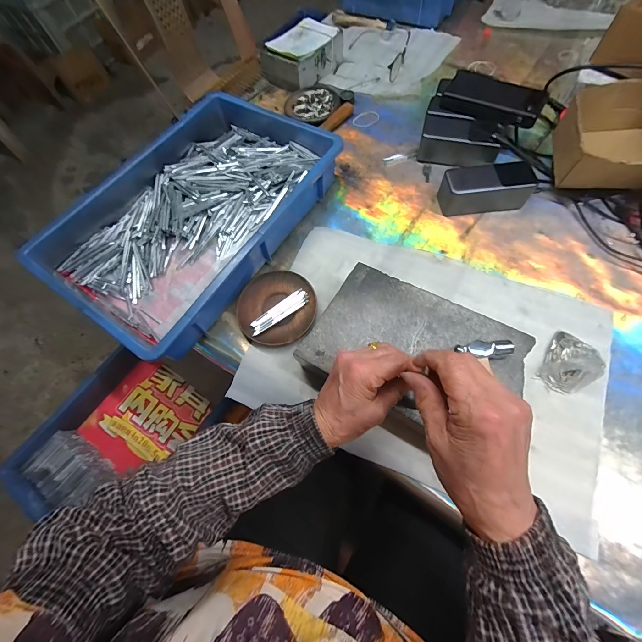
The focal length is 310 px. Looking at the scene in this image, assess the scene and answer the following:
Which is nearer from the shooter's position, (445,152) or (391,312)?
(391,312)

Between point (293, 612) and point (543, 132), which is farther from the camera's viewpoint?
point (543, 132)

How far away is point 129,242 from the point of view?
492mm

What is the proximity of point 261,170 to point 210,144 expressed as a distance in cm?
13.0

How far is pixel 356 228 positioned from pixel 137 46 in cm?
172.6

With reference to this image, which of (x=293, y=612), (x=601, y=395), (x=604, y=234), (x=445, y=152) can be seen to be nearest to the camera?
(x=293, y=612)

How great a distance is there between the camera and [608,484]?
1.111 feet

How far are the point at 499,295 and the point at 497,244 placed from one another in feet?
0.294

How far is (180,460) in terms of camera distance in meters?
0.285

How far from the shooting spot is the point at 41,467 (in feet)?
2.035

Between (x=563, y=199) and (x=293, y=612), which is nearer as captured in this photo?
(x=293, y=612)

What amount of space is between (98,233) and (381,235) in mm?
448

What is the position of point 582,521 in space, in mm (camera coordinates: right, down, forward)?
(276, 212, 330)

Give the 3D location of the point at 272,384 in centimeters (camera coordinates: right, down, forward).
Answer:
(-6.5, 8.5, 41.8)

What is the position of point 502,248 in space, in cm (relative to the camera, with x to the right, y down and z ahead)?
(27.6, -11.0, 47.3)

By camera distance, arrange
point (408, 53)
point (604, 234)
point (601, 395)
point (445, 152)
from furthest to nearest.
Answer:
point (408, 53) > point (445, 152) > point (604, 234) > point (601, 395)

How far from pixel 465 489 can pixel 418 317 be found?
21.2 centimetres

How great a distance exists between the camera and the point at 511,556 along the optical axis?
7.39 inches

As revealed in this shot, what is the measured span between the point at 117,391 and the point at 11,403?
617mm

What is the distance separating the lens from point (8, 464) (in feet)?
1.973

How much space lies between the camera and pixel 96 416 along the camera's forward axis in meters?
0.701

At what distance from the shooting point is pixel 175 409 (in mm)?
689

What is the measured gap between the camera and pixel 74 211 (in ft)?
1.513
